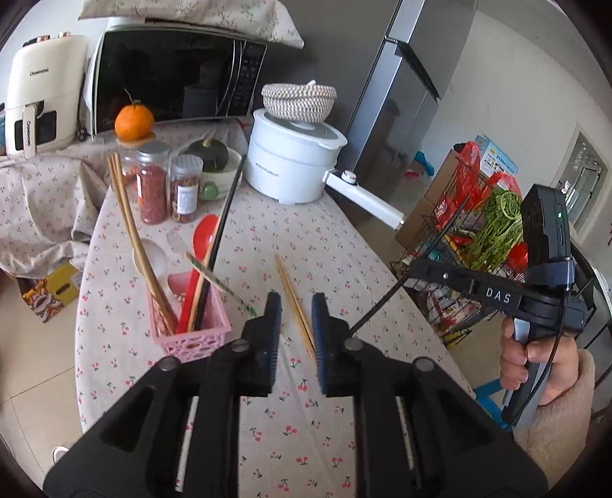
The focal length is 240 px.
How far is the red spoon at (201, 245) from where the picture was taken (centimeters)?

23.0

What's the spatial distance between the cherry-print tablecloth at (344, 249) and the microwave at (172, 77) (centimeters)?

57.1

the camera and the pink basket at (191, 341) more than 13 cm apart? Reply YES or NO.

YES

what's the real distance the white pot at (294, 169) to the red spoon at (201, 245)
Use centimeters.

32.1

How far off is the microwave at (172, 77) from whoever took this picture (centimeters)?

39.2

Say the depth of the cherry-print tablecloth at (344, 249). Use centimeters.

50.9

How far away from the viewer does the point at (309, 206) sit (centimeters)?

59.2

